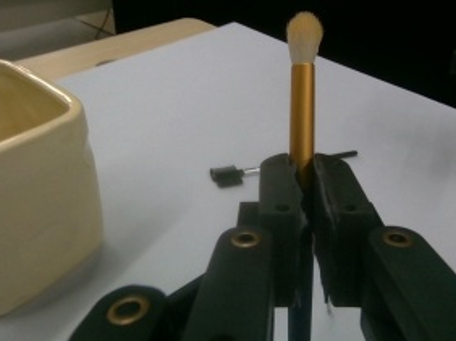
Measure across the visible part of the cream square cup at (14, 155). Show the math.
Real size ~ 13.4 cm
Opposite edges: (14, 65), (14, 309)
Size in the image = 309 - 65 = 244 px
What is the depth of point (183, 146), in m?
0.34
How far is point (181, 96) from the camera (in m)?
0.41
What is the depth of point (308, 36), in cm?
9.0
